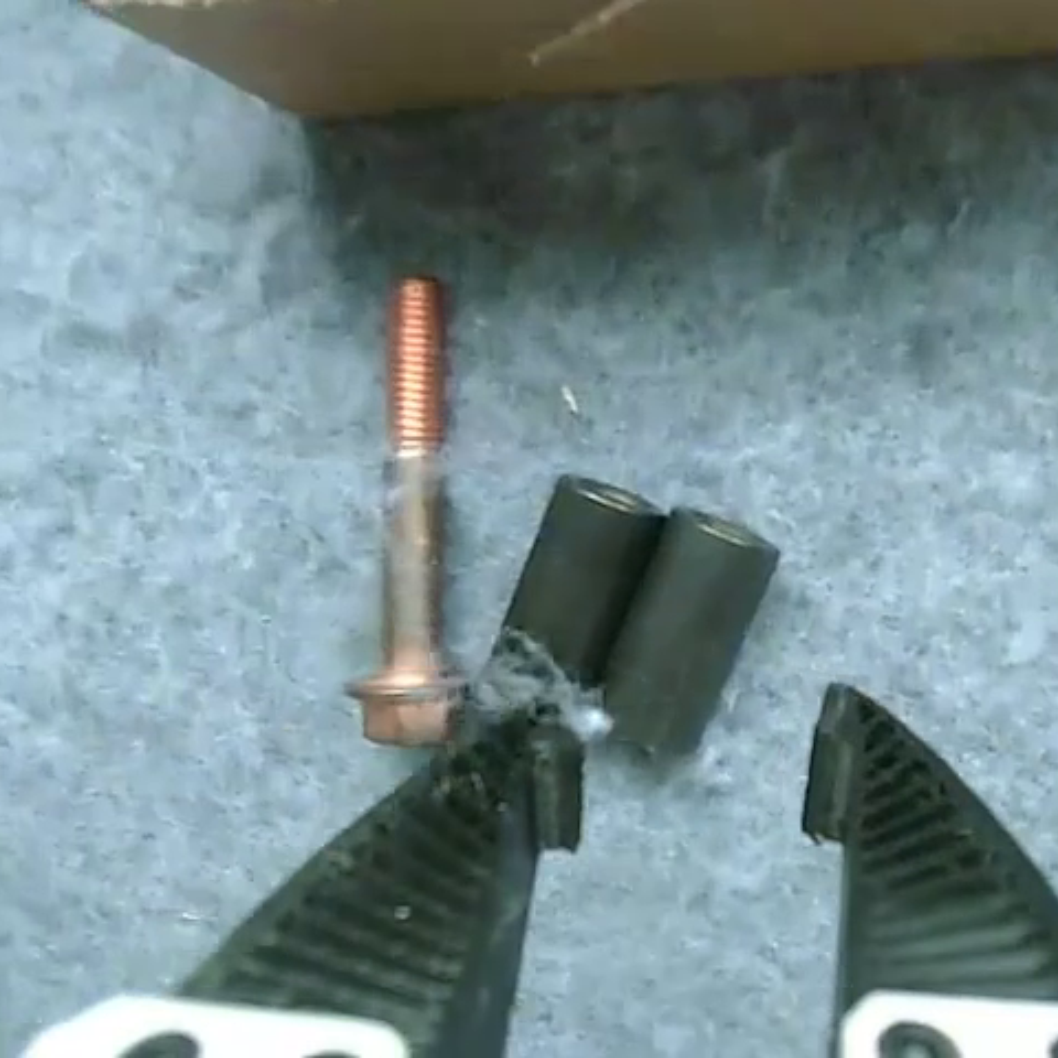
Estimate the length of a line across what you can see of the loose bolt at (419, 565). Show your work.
True size ≈ 6.8 cm
Opposite edges: (400, 746), (445, 323)
Size in pixels = sqrt((445 - 400)^2 + (746 - 323)^2) = 425 px
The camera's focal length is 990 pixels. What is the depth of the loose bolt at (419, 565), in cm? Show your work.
Distance = focal length * true size / size in pixels = 990 * 6.8 / 425 = 15.8 cm
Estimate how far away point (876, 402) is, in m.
0.150
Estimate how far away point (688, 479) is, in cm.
15.7
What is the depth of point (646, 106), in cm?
15.6
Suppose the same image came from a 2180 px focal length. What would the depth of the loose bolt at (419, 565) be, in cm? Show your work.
Distance = focal length * true size / size in pixels = 2180 * 6.8 / 425 = 34.9 cm
